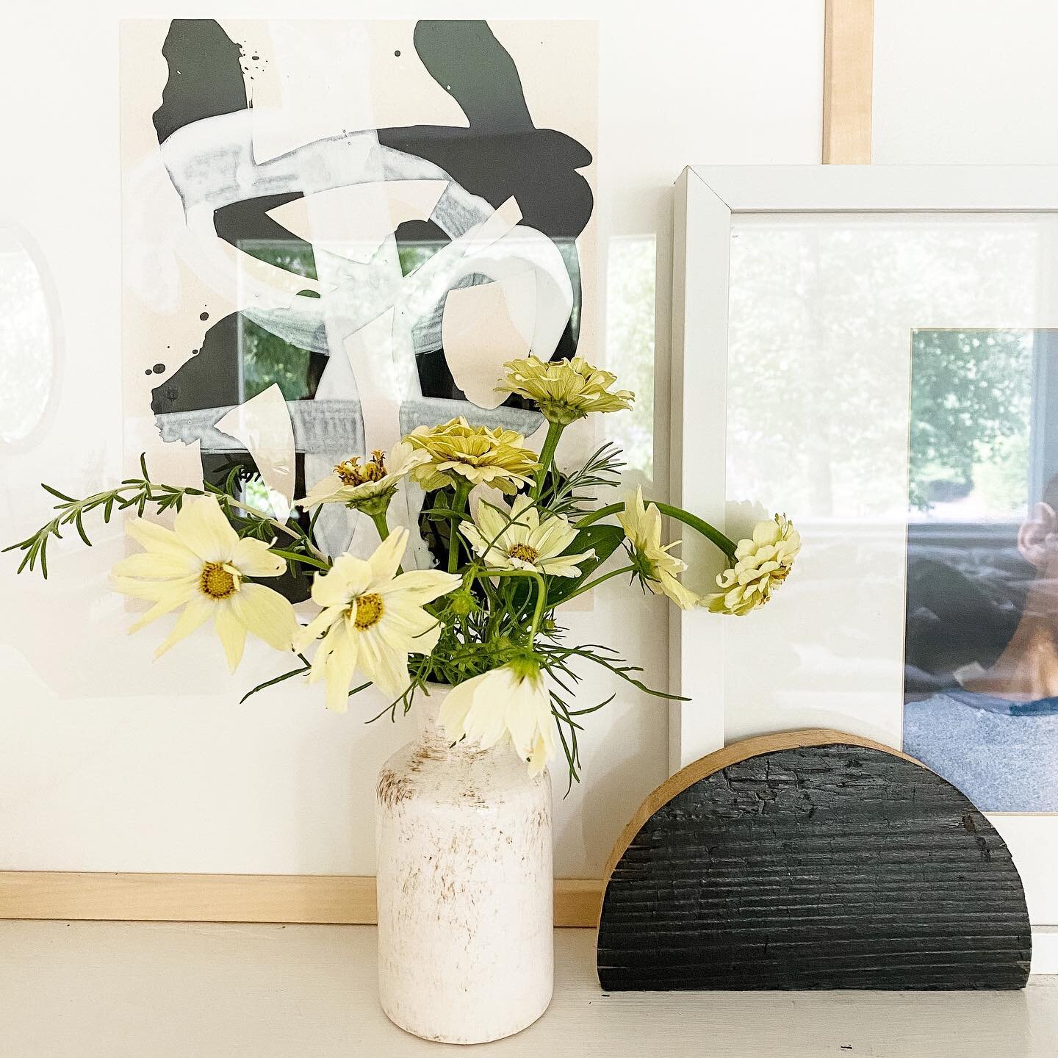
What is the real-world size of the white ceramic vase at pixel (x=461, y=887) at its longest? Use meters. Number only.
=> 0.160
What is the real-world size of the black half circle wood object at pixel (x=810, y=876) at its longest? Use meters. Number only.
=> 0.198
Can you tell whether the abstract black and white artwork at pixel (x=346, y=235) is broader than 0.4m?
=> Nope
